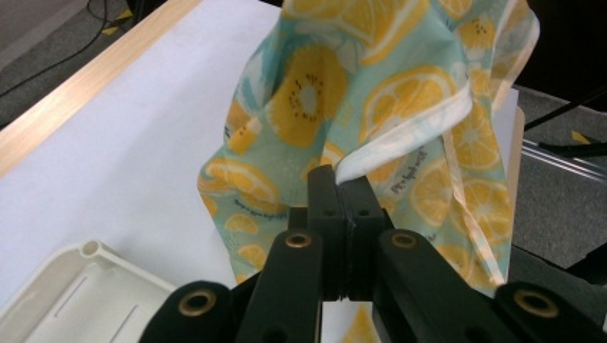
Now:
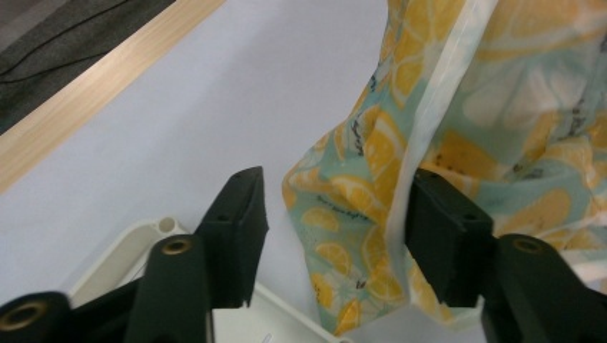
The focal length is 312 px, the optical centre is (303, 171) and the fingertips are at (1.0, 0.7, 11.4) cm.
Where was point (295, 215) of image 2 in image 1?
[219, 222]
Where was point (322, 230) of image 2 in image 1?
[244, 234]
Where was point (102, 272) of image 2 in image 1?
[25, 302]
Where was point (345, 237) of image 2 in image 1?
[263, 238]
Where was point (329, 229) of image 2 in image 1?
[250, 232]
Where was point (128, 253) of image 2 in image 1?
[54, 282]
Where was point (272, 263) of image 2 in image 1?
[203, 273]
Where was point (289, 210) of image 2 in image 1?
[214, 218]
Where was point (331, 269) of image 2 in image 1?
[253, 269]
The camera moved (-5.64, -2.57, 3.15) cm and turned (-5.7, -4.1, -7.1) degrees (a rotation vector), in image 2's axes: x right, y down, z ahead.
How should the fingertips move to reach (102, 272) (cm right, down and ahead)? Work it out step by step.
Same point in image 1: (25, 302)
Lens distortion: small
Corrected for the turn = (25, 302) rotated by (5.7, 4.1, 7.1) degrees = (59, 230)
Disparity in x = 59 - 102 = -43 px
Pixels from centre = 59 - 303 = -244 px
Depth = (focal length * move right - pixels from centre * move ahead) / disparity = (312 * (-5.64) - (-244) * 3.15) / (-43) = (-1759.68 - (-768.6)) / (-43) = -991.08 / (-43) = 23.0 cm
Right of the camera ~ -15.0 cm
Down from the camera ~ 7.5 cm
From the fingertips = (right, down, depth) - fingertips = (-15.0, 7.5, 23.0) - (1.0, 0.7, 11.4) = (-16.0, 6.8, 11.6) cm
Between the fingers? no
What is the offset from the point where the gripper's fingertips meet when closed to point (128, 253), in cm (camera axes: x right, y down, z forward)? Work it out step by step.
Same point in image 1: (54, 282)
Lens distortion: small
Corrected for the turn = (54, 282) rotated by (5.7, 4.1, 7.1) degrees = (85, 216)
Disparity in x = 85 - 128 = -43 px
Pixels from centre = 85 - 303 = -218 px
Depth = (focal length * move right - pixels from centre * move ahead) / disparity = (312 * (-5.64) - (-218) * 3.15) / (-43) = (-1759.68 - (-686.7)) / (-43) = -1072.98 / (-43) = 25.0 cm
Right of the camera ~ -14.3 cm
Down from the camera ~ 6.6 cm
From the fingertips = (right, down, depth) - fingertips = (-14.3, 6.6, 25.0) - (1.0, 0.7, 11.4) = (-15.3, 5.9, 13.6) cm
Between the fingers? no
